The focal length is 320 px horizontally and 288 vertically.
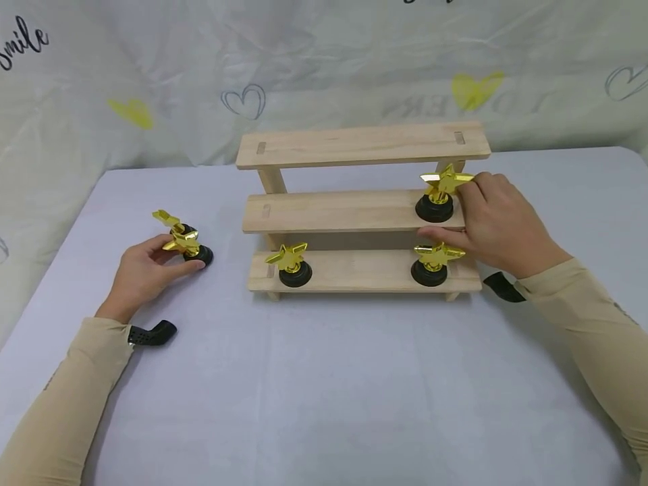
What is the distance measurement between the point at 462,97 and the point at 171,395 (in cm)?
65.7

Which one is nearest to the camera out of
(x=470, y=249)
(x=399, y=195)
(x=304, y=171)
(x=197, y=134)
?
(x=470, y=249)

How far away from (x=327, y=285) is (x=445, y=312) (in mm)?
164

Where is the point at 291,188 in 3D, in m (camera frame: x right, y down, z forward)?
(-0.064, -0.122, 0.635)

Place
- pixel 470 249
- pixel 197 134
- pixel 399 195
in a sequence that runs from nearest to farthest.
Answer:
1. pixel 470 249
2. pixel 399 195
3. pixel 197 134

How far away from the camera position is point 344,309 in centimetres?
44.2

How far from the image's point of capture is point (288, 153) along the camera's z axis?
0.388 meters

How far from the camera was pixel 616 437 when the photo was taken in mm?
342

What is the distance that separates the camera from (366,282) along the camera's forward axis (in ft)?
1.367

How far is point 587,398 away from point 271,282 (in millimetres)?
386

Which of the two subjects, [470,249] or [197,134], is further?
[197,134]

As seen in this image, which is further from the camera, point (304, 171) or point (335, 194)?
point (304, 171)

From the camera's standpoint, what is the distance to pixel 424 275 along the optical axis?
398 millimetres

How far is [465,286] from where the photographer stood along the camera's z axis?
399 millimetres

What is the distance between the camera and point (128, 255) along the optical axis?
43.5cm

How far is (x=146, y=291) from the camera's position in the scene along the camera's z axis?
1.380 ft

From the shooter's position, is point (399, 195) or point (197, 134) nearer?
point (399, 195)

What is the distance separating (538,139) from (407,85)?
0.281 meters

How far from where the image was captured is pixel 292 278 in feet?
1.375

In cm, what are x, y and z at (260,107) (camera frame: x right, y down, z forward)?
(-11.4, -27.3, 57.3)

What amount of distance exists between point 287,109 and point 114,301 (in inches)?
17.44

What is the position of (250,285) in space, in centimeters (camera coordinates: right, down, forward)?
(-9.7, 6.3, 42.0)

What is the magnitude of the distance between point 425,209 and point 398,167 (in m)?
0.284
